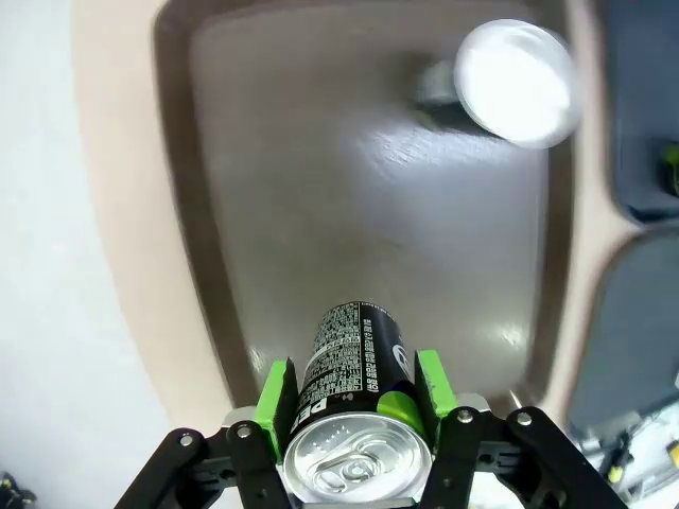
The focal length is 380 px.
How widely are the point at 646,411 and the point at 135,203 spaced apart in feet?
2.073

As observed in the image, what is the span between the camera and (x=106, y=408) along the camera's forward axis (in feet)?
1.179

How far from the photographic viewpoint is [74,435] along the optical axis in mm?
388

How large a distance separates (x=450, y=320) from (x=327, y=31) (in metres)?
0.241

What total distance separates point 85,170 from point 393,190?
0.249m

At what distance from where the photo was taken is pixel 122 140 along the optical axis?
25.5 centimetres

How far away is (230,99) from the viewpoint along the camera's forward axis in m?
0.244

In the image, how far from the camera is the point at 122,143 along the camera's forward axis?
255 millimetres

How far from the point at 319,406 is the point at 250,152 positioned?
0.628ft

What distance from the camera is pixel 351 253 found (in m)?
0.286

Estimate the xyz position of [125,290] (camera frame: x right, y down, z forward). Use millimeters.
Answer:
(-187, 27, 300)

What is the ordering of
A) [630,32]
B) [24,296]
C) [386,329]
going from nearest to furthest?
[386,329] < [630,32] < [24,296]

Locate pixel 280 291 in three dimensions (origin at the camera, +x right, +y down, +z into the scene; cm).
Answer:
(-4.6, 2.5, 29.7)

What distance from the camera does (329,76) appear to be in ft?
0.783

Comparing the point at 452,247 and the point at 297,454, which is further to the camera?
the point at 452,247

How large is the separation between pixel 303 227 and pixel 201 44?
0.508 ft

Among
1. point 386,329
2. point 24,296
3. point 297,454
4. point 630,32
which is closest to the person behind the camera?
point 297,454

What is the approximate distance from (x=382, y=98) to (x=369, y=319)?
0.504 feet

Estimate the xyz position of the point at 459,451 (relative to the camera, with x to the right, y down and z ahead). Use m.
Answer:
(0.034, 0.055, 0.097)

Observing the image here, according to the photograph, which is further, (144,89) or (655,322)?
(655,322)

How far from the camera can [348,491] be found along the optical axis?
115 millimetres

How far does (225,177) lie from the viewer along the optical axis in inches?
10.40

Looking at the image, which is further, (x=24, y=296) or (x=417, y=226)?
(x=24, y=296)
